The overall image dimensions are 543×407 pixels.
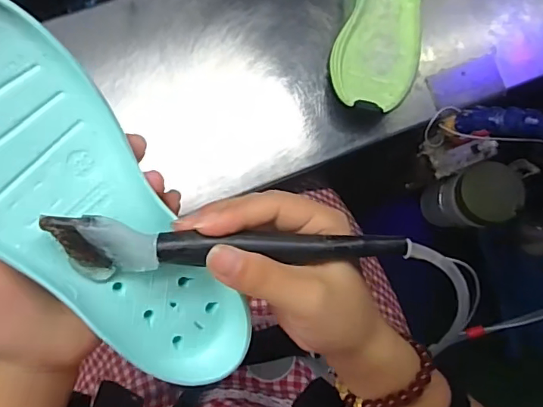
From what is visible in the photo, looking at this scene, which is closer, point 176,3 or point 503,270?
point 176,3

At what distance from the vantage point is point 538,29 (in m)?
0.596

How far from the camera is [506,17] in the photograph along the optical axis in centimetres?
59.1

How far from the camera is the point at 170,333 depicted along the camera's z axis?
10.55 inches

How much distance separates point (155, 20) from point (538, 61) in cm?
43.8

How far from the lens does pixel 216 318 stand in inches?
10.92

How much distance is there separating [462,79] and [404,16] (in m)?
0.098

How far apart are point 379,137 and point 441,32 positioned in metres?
0.141

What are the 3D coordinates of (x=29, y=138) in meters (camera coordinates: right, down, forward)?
(-0.114, -0.030, 0.232)

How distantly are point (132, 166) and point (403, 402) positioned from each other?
19.9 cm

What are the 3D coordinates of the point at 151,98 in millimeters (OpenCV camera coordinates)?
(-125, -108, 515)

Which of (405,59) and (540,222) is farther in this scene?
(540,222)

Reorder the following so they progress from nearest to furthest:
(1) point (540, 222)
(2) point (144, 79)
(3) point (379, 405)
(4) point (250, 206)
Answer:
(4) point (250, 206)
(3) point (379, 405)
(2) point (144, 79)
(1) point (540, 222)

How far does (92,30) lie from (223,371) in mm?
394

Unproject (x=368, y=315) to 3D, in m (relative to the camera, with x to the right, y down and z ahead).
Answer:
(0.050, 0.058, 0.253)

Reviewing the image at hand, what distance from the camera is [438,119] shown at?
0.567 meters

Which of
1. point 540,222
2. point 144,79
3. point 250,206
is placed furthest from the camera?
point 540,222

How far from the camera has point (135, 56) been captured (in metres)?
0.514

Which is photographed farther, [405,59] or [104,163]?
[405,59]

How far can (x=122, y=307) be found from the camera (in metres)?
0.254

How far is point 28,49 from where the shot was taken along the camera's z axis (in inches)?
8.78

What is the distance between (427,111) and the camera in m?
0.558

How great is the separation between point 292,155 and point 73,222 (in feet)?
1.101
